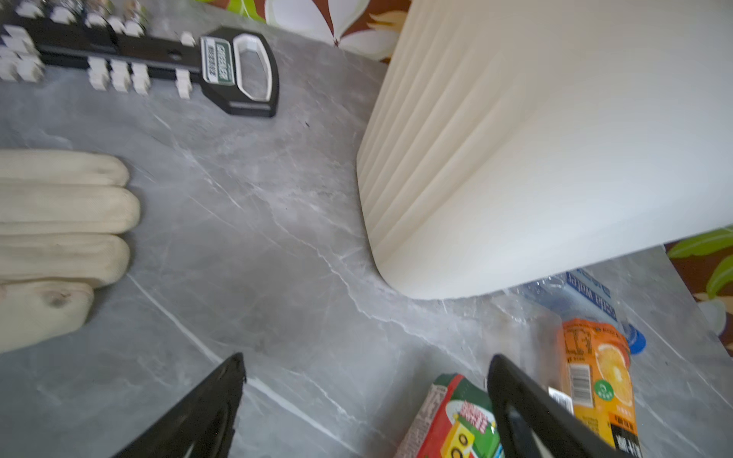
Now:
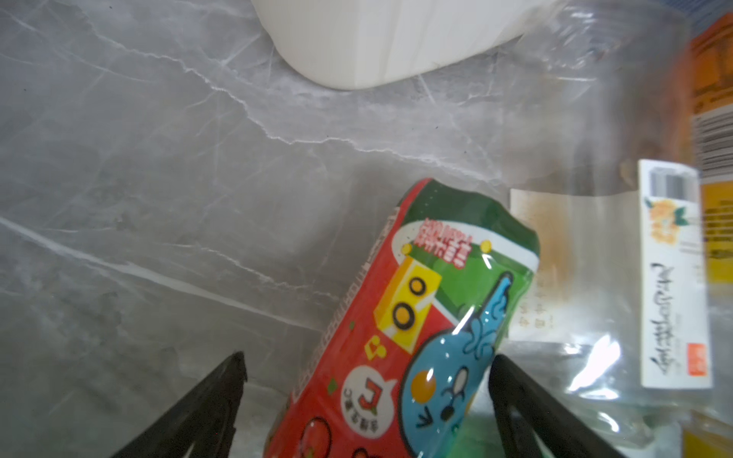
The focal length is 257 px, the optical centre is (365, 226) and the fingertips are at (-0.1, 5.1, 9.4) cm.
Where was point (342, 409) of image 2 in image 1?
out of view
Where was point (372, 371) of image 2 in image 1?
out of view
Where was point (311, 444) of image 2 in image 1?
out of view
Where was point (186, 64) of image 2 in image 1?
[320, 252]
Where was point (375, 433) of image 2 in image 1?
out of view
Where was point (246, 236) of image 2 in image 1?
[334, 375]
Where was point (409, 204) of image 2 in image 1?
[454, 388]
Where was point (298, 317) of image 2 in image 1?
[358, 446]
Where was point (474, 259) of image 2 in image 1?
[488, 430]
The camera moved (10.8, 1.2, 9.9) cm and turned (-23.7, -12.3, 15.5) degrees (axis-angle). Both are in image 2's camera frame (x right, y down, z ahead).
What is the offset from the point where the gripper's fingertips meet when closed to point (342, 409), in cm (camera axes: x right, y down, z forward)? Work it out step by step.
Match in image 1: out of view, so can't triangulate
Estimated depth ≈ 8.1 cm
Right of the camera ≈ -0.7 cm
Down from the camera ≈ 5.4 cm
From the fingertips = (right, down, depth) - fingertips = (-0.7, 5.4, 8.1) - (-0.1, 5.1, 9.4) = (-0.6, 0.3, -1.3) cm
Would the fingertips close on that exact spot? yes
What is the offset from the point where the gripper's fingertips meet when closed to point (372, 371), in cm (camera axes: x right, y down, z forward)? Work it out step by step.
Match in image 1: out of view, so can't triangulate
Estimated depth ≈ 8.1 cm
Right of the camera ≈ 0.2 cm
Down from the camera ≈ 4.3 cm
From the fingertips = (right, down, depth) - fingertips = (0.2, 4.3, 8.1) - (-0.1, 5.1, 9.4) = (0.3, -0.8, -1.3) cm
Would the fingertips close on that exact spot? maybe
